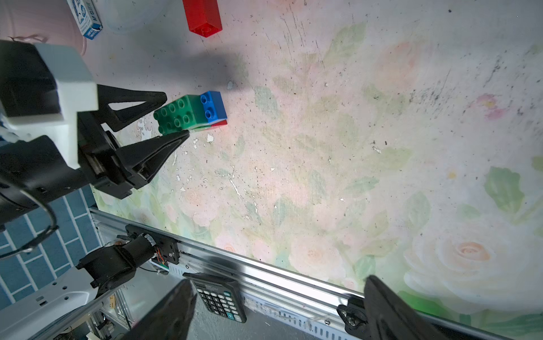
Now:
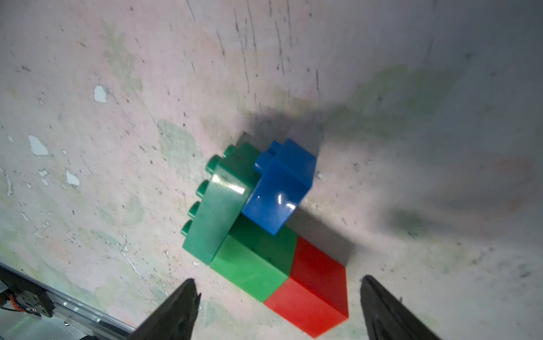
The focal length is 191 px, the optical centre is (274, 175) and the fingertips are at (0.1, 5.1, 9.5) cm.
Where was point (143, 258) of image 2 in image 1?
[242, 179]
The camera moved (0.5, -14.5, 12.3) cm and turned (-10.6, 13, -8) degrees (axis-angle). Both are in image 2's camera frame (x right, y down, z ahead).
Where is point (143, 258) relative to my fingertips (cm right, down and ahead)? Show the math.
In image 1: (242, 179)
Lens distortion: small
With the camera's turn undone = (242, 179) rotated by (10.6, -13, 8) degrees = (196, 134)
Disparity in y = 134 − 258 = -124 px
Pixels from centre = 134 − 175 = -41 px
Depth = (focal length × move down − pixels from centre × move ahead) / disparity = (191 × (-14.5) − (-41) × 12.3) / (-124) = (-2769.5 − (-504.3)) / (-124) = -2265.2 / (-124) = 18.3 cm
Right of the camera ≈ -12.6 cm
Down from the camera ≈ 7.4 cm
From the fingertips = (right, down, depth) − fingertips = (-12.6, 7.4, 18.3) − (0.1, 5.1, 9.5) = (-12.7, 2.3, 8.8) cm
Between the fingers? no
